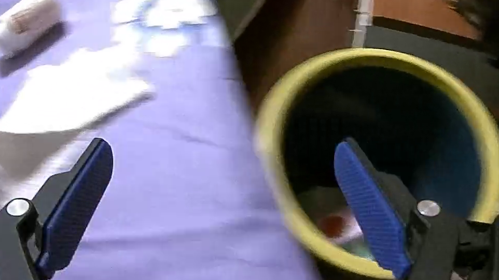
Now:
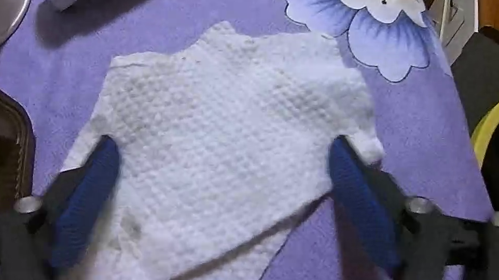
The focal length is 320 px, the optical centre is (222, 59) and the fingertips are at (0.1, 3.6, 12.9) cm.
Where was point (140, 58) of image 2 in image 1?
[40, 69]
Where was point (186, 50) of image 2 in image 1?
[61, 64]
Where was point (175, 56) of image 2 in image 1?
[55, 67]
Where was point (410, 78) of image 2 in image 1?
[176, 53]
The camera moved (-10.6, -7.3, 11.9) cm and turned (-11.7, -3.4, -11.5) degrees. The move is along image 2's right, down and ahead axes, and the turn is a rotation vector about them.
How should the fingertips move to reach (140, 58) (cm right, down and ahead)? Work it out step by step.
Same point in image 1: (40, 69)
Lens distortion: large, but it has little effect on this depth
With the camera's turn undone = (40, 69) rotated by (11.7, 3.4, 11.5) degrees = (68, -31)
Disparity in y = -31 − 58 = -89 px
Pixels from centre = -31 − 59 = -90 px
Depth = (focal length × move down − pixels from centre × move ahead) ÷ disparity = (320 × (-7.3) − (-90) × 11.9) ÷ (-89) = (-2336 − (-1071)) ÷ (-89) = -1265 ÷ (-89) = 14.2 cm
Right of the camera = (x − centre x) × depth ÷ focal length = (140 − 222) × 14.2 ÷ 320 = -3.6 cm
Down from the camera = (y − centre y) × depth ÷ focal length = (58 − 59) × 14.2 ÷ 320 = 0.0 cm
From the fingertips = (right, down, depth) − fingertips = (-3.6, 0.0, 14.2) − (0.1, 3.6, 12.9) = (-3.7, -3.6, 1.3) cm
Would the fingertips close on that exact spot? no
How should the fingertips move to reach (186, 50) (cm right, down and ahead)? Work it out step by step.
Same point in image 1: (61, 64)
Lens distortion: too large to triangulate
Depth ≈ 14.6 cm
Right of the camera = (x − centre x) × depth ÷ focal length = (186 − 222) × 14.6 ÷ 320 = -1.6 cm
Down from the camera = (y − centre y) × depth ÷ focal length = (50 − 59) × 14.6 ÷ 320 = -0.4 cm
From the fingertips = (right, down, depth) − fingertips = (-1.6, -0.4, 14.6) − (0.1, 3.6, 12.9) = (-1.7, -4.0, 1.7) cm
Would the fingertips close on that exact spot? no
